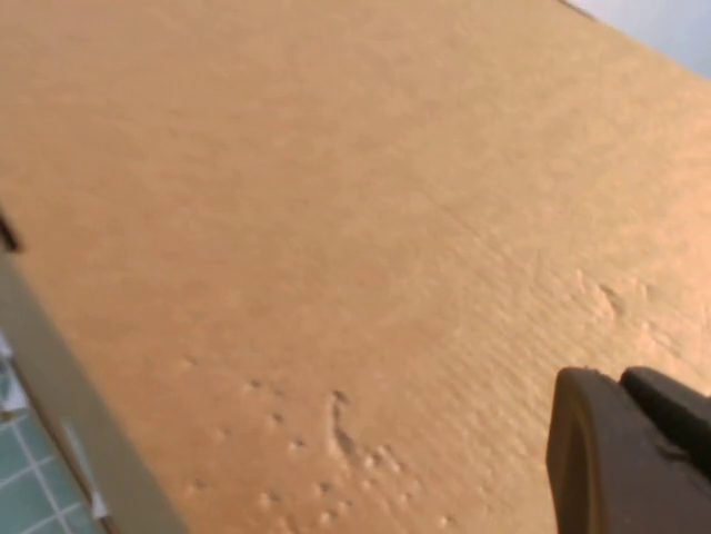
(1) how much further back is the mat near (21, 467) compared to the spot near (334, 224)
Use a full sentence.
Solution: Seen from the camera, the mat near (21, 467) lies further off than the spot near (334, 224) by about 8.5 inches.
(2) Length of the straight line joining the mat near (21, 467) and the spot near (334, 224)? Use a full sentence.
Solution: The Euclidean distance from the mat near (21, 467) to the spot near (334, 224) measures 12.8 inches.
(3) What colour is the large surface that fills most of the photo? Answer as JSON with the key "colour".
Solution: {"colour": "brown"}
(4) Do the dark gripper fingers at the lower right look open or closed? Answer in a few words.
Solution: Closed or nearly closed
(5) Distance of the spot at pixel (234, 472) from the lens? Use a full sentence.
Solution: Along the camera's viewing axis, the spot at pixel (234, 472) is 6.0 inches out.
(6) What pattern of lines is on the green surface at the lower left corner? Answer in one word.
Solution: Grid
